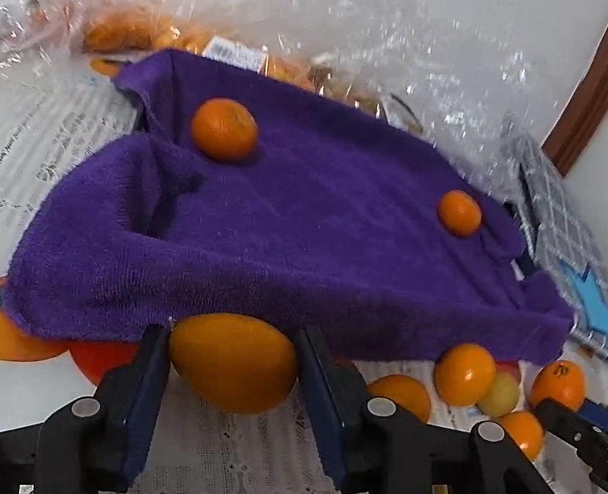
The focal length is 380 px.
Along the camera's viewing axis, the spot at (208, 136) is 0.209 metres out.
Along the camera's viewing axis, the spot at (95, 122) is 0.207 metres out.
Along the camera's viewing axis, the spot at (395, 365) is 0.188 metres out.
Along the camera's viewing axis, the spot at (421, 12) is 0.417 metres out.
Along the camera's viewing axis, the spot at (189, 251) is 0.123 metres out.
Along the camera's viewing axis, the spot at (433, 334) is 0.184 metres out.
